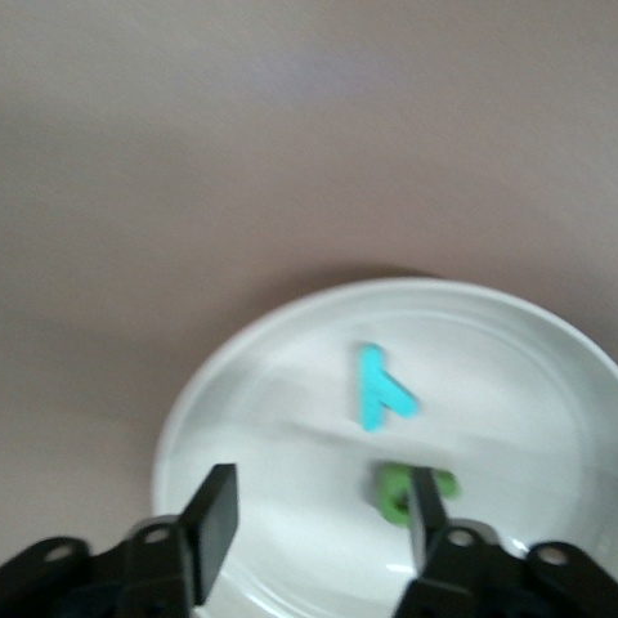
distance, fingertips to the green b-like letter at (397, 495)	5.7 centimetres
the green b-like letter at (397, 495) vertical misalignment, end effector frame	2.4 centimetres down
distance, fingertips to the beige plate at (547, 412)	9.7 centimetres
